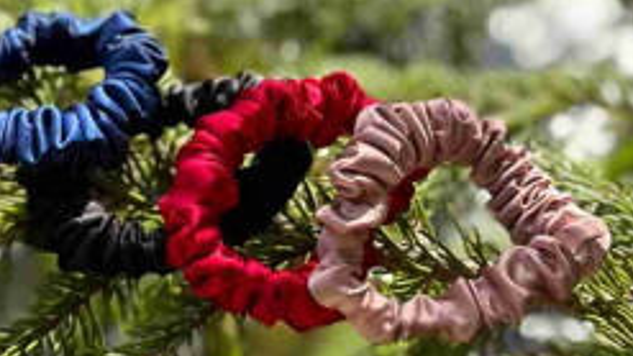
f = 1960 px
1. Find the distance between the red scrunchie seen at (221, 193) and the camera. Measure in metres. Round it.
Roughly 0.44 m from the viewpoint.
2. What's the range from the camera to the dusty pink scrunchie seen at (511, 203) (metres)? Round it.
I'd say 0.45 m.
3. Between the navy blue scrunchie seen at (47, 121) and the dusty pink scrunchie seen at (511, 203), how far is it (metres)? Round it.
roughly 0.11 m
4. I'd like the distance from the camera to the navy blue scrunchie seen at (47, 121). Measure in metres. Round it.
It's roughly 0.45 m from the lens.
